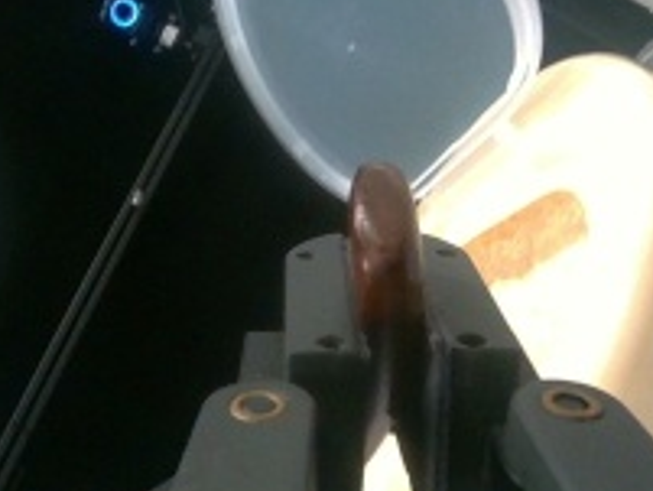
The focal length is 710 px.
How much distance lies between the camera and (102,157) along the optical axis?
1312 millimetres

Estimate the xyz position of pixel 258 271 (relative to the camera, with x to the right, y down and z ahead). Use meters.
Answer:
(-0.130, 0.050, 1.340)

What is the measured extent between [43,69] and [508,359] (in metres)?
1.419

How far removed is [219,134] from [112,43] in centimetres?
28.2

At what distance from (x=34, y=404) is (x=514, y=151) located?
3.544 ft

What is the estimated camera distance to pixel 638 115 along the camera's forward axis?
0.600 feet

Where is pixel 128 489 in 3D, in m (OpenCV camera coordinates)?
(-0.326, 0.400, 1.144)

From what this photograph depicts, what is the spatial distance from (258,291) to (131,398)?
0.988ft

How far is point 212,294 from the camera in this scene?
1.296m

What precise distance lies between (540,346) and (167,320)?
42.68 inches

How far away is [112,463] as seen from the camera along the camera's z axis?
114.7 cm

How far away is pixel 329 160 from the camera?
1.096ft

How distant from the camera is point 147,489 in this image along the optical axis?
1.155 m

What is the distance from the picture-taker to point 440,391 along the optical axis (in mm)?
78

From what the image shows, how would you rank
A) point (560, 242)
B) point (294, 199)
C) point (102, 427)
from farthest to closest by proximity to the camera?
point (294, 199) → point (102, 427) → point (560, 242)

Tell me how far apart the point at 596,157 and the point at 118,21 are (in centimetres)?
139.2

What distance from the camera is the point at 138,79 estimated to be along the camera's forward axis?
1.389m

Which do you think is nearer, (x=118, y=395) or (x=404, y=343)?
(x=404, y=343)

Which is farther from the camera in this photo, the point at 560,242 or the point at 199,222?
the point at 199,222

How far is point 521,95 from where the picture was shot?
0.232 metres

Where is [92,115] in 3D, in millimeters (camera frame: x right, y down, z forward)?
(-446, -247, 1334)

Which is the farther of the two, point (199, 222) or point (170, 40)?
point (170, 40)

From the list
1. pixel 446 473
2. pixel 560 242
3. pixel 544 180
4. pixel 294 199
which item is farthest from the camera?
pixel 294 199
